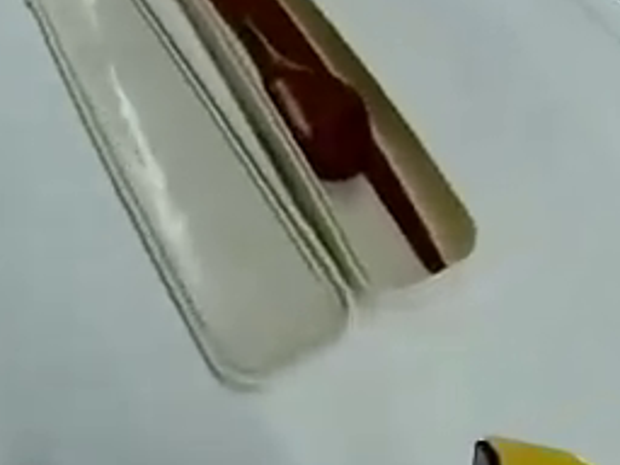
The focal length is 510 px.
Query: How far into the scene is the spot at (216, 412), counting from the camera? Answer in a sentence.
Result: The camera is 6.6 inches from the spot at (216, 412).
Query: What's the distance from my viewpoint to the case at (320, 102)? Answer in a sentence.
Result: I'd say 8.2 inches.
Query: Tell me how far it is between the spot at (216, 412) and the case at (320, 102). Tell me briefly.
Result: About 5.1 inches, straight-line.
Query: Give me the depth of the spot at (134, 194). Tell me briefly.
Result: 7.7 inches or so.
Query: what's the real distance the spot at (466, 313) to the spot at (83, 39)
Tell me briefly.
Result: About 8.7 inches.
